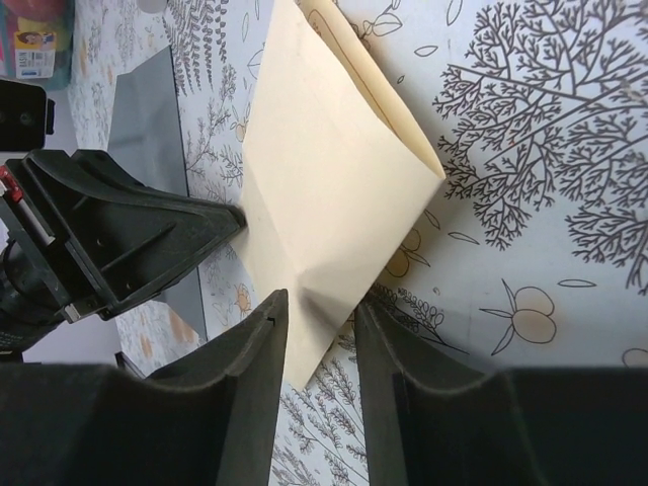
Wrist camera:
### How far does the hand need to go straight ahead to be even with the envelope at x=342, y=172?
about 2.2 cm

